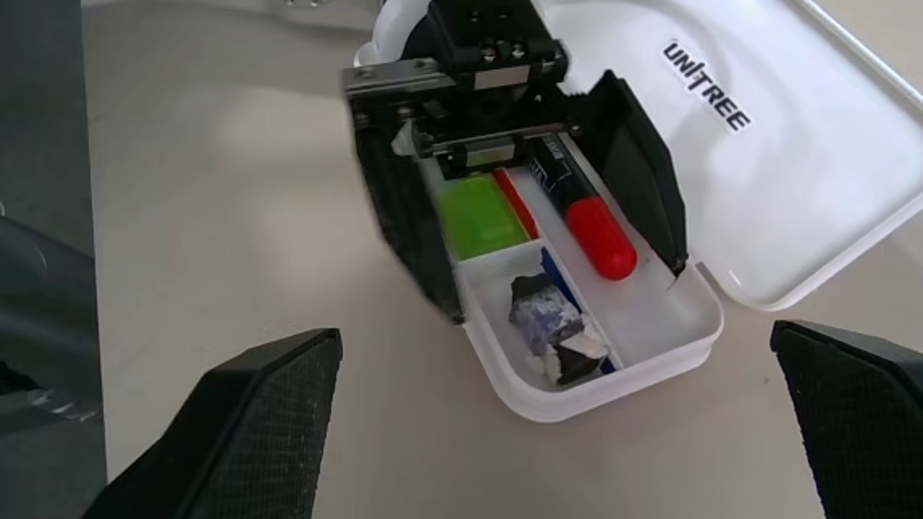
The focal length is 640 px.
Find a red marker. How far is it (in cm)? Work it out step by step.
Location: (590, 222)
Opposite edges: (536, 139), (626, 276)
Apparent size = sqrt((626 - 536)**2 + (276 - 139)**2) = 164 px
True size ~ 6.6 cm
Depth = focal length * true size / apparent size = 640 * 6.6 / 164 = 25.8 cm
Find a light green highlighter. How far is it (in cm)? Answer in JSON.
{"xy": [479, 219], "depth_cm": 24.2}
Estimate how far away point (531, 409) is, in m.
0.212
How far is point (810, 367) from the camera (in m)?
0.093
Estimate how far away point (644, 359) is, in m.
0.229
